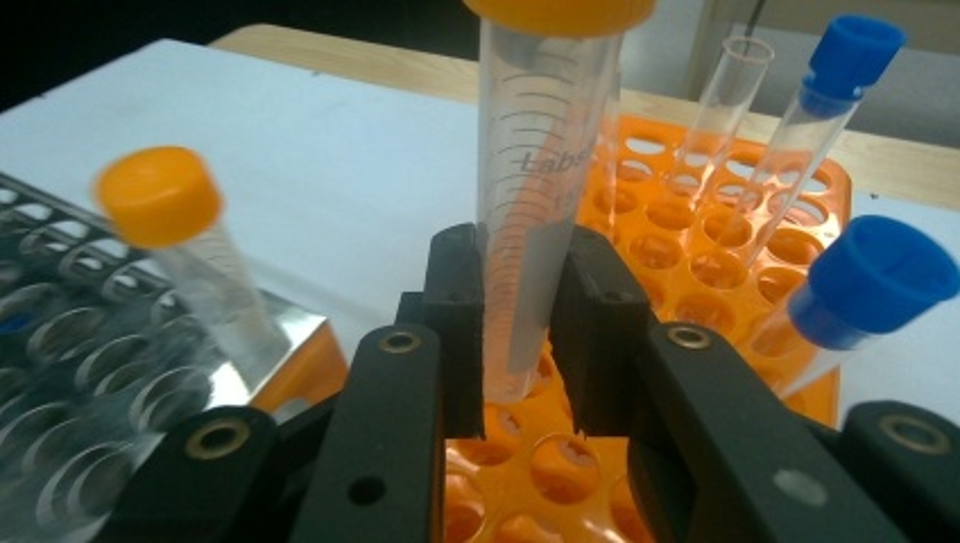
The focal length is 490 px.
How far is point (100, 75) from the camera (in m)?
0.43
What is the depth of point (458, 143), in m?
0.33
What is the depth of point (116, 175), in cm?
9.7
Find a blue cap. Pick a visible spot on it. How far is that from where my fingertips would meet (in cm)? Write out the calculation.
Where the fingertips would meet: at (518, 299), depth ≈ 11.2 cm
Blue cap: at (884, 274), depth ≈ 7.0 cm
Forward = object depth - fingertip depth = 7.0 - 11.2 = -4.2 cm
Right of the fingertips ≈ 5.0 cm
Down from the fingertips ≈ -0.6 cm
Distance = √(forward² + right² + down²) = √((-4.2)² + 5.0² + (-0.6)²) = 6.6 cm
